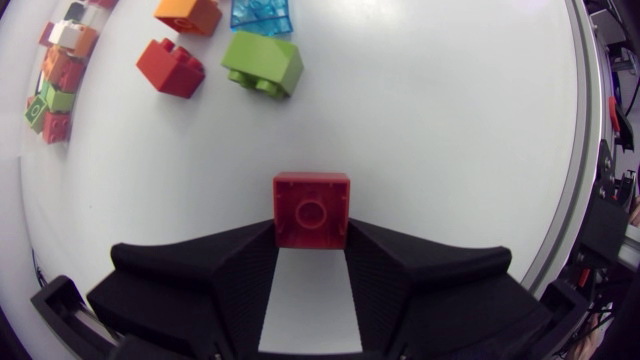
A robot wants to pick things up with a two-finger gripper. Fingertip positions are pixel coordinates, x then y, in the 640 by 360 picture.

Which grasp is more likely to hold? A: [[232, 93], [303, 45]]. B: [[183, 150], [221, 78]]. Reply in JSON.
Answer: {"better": "A", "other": "finger_hits_object"}

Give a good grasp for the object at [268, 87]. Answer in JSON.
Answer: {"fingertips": [[251, 113], [285, 36]]}

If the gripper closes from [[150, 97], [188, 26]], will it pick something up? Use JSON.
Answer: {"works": false, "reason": "blocked"}

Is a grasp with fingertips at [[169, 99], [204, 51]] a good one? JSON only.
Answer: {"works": true}

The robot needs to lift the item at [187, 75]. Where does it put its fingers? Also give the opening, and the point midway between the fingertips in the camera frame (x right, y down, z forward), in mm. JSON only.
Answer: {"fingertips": [[167, 100], [202, 47]], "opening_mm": 40, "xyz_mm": [-78, -55, 117]}

